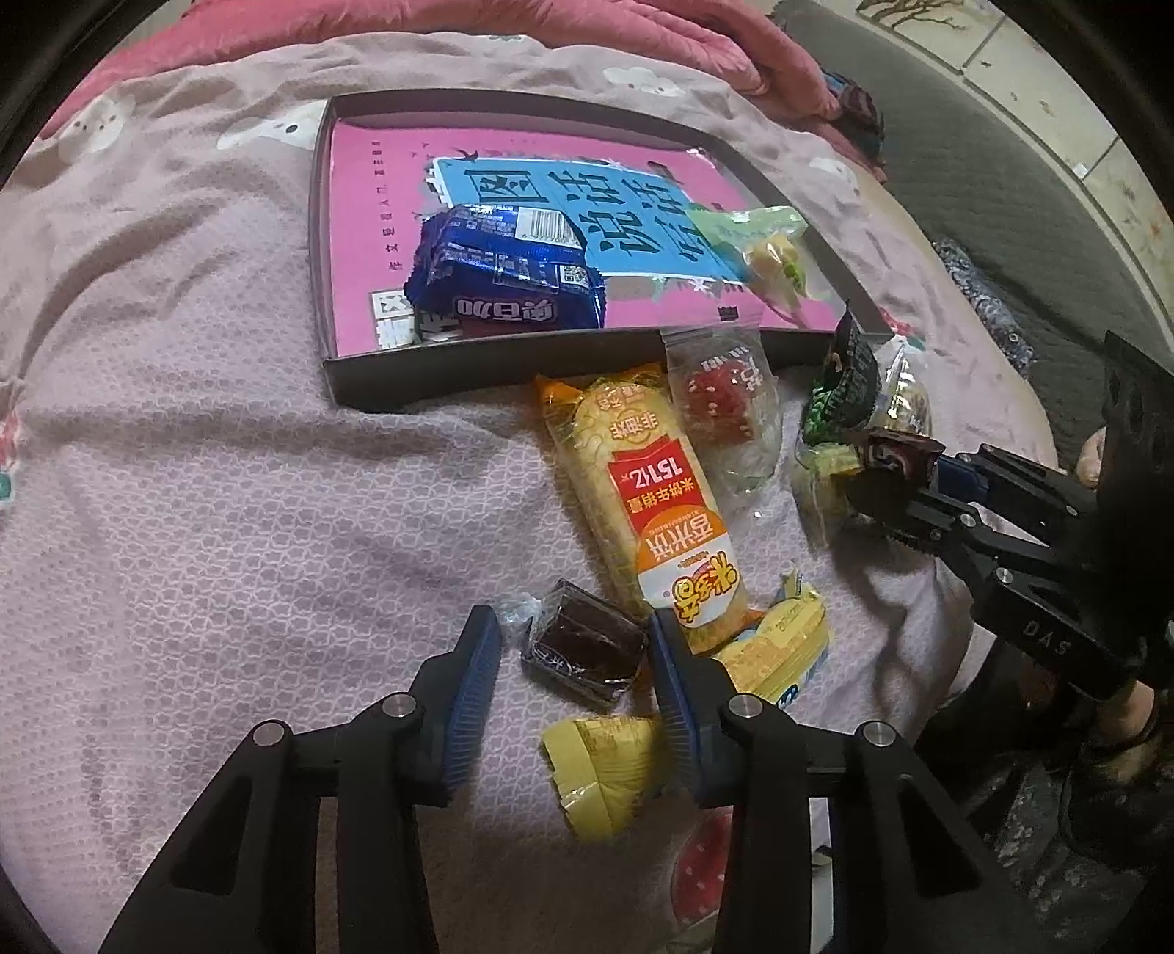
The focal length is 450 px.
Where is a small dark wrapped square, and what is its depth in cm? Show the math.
Location: (584, 650)
Endpoints: (530, 620), (638, 673)
Apparent size = √((638 - 530)² + (673 - 620)²) = 120 px
Real size ≈ 3.0 cm
Depth = focal length · real size / apparent size = 450 · 3.0 / 120 = 11.2 cm
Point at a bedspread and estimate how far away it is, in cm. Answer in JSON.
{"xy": [221, 477], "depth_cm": 9.2}
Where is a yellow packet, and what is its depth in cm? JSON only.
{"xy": [778, 646], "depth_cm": 11.8}
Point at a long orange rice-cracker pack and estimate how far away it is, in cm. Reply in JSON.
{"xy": [646, 499], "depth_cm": 12.2}
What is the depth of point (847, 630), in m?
0.151
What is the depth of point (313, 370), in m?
0.121
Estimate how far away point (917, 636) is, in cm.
16.2
